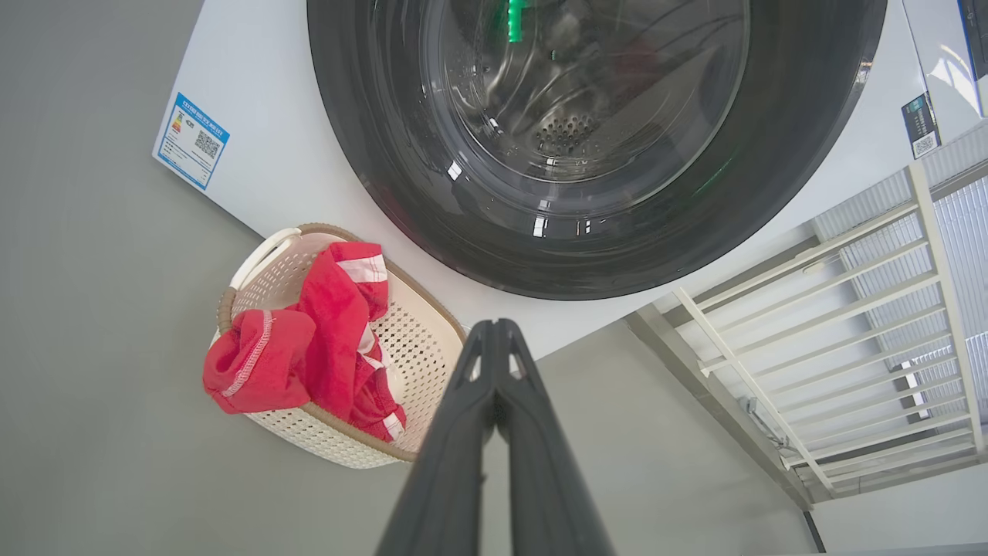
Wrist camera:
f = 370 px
The small blue sticker @ (194, 141): how wide?
The small blue sticker @ (194, 141): about 7.7 centimetres.
